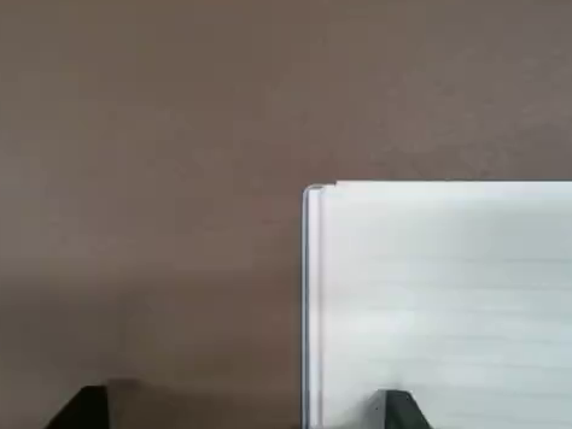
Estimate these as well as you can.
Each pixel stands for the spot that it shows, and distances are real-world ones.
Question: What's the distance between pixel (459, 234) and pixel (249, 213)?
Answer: Somewhere around 6.6 cm.

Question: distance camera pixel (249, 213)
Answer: 15.2 cm, roughly.

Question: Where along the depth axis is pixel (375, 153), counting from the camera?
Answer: Maybe 15.3 cm.

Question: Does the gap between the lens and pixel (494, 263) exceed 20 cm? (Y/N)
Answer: N

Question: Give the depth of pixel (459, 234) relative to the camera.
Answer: Close to 14.7 cm.

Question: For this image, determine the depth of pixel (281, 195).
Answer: Pixel (281, 195) sits about 15.3 cm away.

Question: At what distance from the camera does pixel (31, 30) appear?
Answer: Around 15.5 cm.

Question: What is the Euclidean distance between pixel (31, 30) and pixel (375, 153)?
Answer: Estimated: 12.0 cm.

